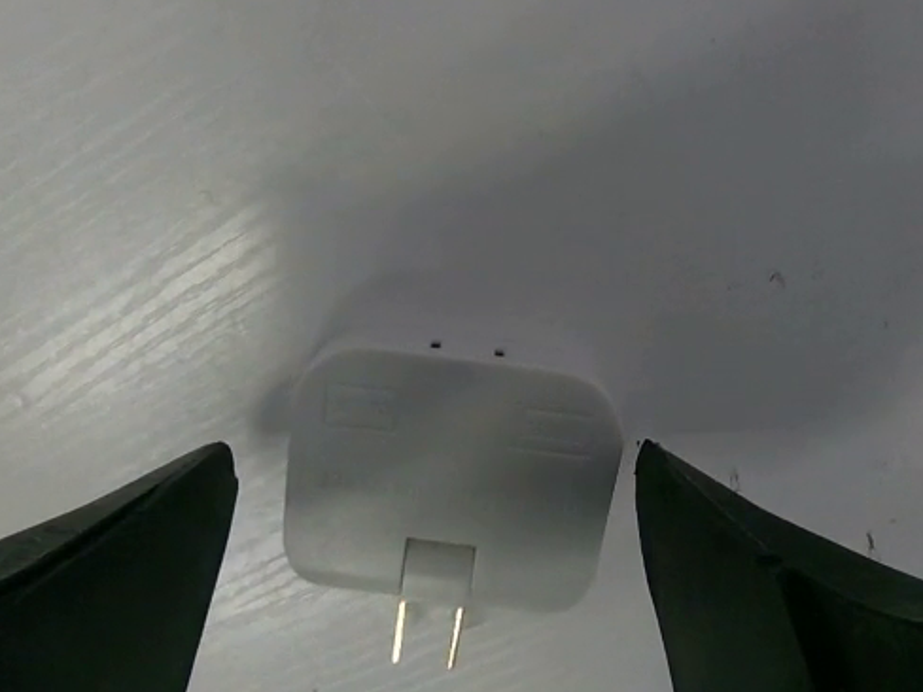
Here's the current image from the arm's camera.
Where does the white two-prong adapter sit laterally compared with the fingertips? Right 0.4 centimeters.
